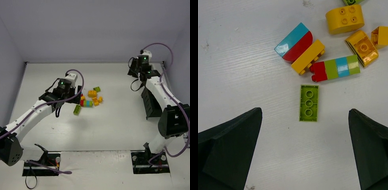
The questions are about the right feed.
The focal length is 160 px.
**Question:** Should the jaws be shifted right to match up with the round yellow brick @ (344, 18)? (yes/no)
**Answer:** yes

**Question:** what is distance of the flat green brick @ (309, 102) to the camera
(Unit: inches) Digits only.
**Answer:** 11.1

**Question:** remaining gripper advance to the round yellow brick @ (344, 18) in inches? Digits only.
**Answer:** 6.8

